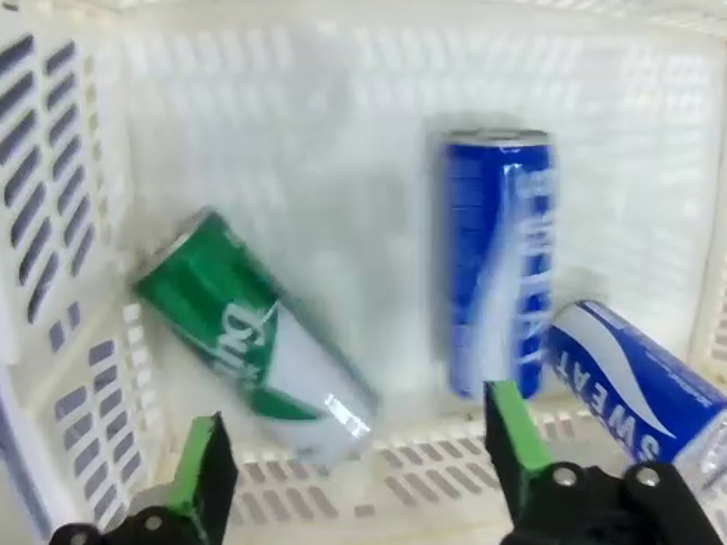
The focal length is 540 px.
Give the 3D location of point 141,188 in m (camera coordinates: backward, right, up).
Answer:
(-0.237, -0.105, 0.040)

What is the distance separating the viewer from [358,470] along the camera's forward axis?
11.14 inches

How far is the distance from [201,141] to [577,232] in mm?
215

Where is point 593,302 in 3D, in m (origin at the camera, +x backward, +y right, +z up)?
(-0.312, 0.143, -0.019)

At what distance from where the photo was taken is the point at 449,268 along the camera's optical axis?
0.277 meters

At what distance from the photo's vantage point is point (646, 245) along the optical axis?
12.46 inches

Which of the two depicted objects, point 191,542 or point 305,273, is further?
point 305,273

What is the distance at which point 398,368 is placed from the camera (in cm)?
29.9

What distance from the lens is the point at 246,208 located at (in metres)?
0.253

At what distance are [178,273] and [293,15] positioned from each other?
0.426ft

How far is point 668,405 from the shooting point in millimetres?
219

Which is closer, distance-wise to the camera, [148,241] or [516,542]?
[516,542]

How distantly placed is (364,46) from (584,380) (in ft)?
0.689

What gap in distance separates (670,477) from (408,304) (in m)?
0.201

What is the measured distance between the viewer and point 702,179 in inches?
12.24

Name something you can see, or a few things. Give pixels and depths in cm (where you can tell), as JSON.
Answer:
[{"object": "Shopping basket", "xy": [16, 194]}, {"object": "green can", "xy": [243, 341], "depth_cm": 23.7}]

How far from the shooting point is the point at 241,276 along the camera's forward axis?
0.238m
